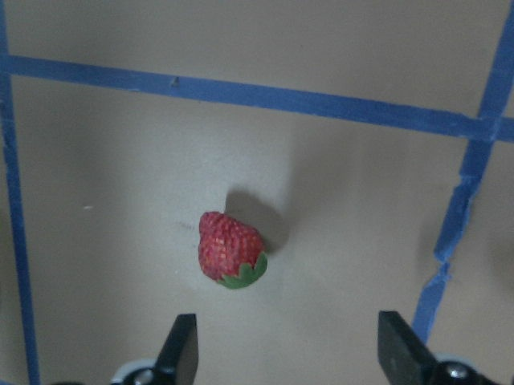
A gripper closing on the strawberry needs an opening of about 3.2 cm.
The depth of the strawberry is 17.5 cm.
